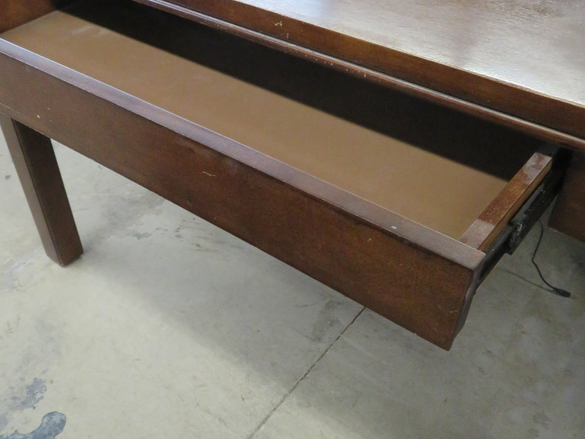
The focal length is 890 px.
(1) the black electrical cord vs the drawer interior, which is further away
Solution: the black electrical cord
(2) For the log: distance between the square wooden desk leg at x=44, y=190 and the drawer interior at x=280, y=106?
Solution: 44 cm
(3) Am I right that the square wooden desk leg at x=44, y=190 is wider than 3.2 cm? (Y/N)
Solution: Y
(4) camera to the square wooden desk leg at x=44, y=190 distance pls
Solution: 130 cm
